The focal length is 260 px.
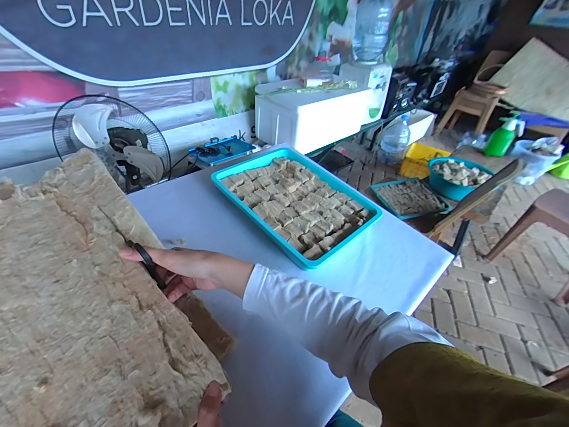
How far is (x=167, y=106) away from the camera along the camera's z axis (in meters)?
1.487

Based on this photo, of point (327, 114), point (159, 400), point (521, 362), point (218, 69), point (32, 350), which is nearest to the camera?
point (159, 400)

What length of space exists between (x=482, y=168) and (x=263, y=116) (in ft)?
4.141

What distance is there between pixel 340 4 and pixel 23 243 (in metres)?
2.363

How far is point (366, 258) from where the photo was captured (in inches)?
22.27

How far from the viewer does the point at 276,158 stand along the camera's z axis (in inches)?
28.85

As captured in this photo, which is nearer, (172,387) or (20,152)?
(172,387)

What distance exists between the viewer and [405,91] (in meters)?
2.137

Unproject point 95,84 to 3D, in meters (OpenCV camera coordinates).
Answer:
(-0.891, -0.606, 1.197)

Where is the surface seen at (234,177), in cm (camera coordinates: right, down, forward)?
(-12.5, -9.1, 64.1)

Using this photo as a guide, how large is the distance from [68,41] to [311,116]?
5.249 ft

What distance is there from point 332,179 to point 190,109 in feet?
4.065

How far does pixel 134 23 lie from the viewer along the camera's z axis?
118.3 centimetres

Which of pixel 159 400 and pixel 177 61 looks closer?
pixel 159 400

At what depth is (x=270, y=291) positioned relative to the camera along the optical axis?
0.345 m

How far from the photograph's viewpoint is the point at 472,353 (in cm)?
125.7

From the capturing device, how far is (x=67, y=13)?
103.1 cm

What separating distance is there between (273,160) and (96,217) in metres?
0.452

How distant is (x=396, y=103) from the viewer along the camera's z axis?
2.151 metres

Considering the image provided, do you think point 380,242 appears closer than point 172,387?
No

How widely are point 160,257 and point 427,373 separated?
1.047 ft

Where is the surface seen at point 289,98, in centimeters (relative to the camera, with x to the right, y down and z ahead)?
(2.4, -64.1, 145.6)

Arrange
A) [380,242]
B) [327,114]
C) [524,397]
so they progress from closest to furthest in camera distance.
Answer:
[524,397], [380,242], [327,114]
